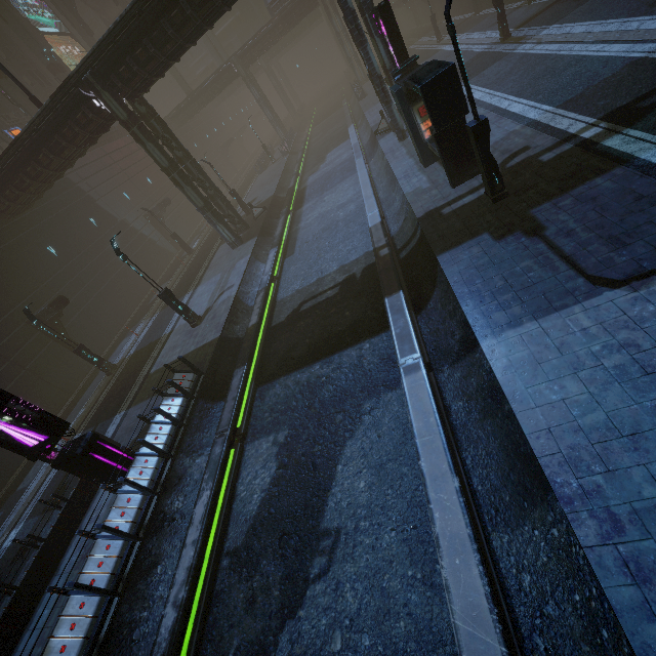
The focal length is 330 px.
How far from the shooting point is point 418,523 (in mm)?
6578

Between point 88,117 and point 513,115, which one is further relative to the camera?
point 88,117

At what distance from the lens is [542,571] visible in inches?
194

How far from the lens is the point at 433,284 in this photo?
10500mm

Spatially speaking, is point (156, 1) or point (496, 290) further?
point (156, 1)

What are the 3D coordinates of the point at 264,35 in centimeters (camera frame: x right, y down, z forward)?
(-817, -3795, 4253)

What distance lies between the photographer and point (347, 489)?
25.9ft

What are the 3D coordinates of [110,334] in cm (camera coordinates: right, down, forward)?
(-1777, 54, 2677)

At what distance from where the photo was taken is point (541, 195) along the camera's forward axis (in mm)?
9461

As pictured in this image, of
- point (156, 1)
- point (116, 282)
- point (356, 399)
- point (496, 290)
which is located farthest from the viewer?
point (116, 282)

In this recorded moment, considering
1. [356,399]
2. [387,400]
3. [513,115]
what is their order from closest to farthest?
[387,400] < [356,399] < [513,115]

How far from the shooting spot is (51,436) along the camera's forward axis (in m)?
9.24

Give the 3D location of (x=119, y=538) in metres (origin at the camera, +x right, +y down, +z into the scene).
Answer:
(-5.66, 5.72, 8.91)

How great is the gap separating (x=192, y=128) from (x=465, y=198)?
57.0 meters

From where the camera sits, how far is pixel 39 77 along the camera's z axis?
4325 cm

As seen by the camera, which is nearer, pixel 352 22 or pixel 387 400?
pixel 387 400

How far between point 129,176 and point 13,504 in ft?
109

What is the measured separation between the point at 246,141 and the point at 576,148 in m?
77.9

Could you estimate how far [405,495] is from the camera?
7074 mm

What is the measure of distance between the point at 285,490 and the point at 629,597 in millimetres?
6990

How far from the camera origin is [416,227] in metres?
12.8

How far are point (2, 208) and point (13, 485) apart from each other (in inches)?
715

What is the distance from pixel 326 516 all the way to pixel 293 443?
253 centimetres
